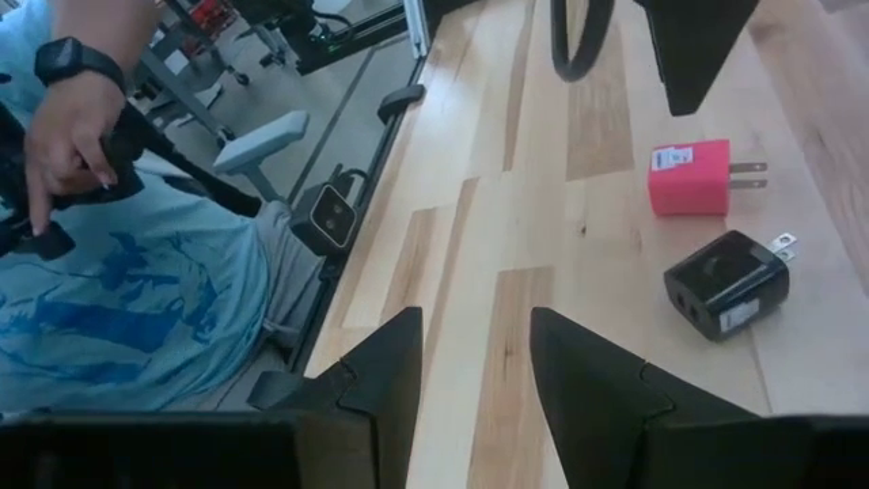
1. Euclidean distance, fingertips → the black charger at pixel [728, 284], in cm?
14.3 cm.
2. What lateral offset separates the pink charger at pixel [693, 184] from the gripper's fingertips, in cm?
Right 12.8 cm.
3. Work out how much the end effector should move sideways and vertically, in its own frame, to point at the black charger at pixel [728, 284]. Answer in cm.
Right 11.7 cm, down 2.6 cm.
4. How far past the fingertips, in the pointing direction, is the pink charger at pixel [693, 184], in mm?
138 mm.
